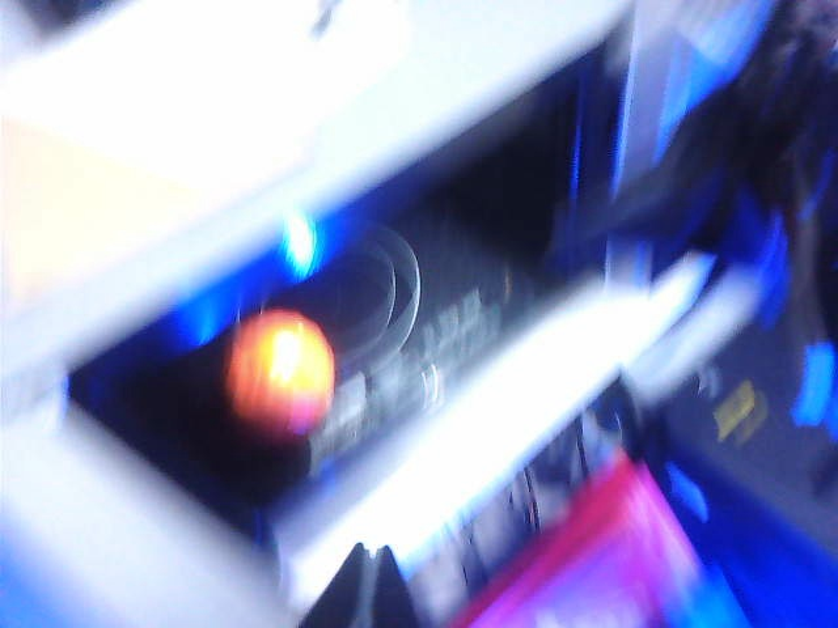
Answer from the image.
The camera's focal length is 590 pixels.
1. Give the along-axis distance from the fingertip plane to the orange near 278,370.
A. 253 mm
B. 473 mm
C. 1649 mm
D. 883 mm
A. 253 mm
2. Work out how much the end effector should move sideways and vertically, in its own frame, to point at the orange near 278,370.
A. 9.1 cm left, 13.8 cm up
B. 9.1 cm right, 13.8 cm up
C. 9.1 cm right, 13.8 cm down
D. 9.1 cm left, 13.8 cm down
D. 9.1 cm left, 13.8 cm down
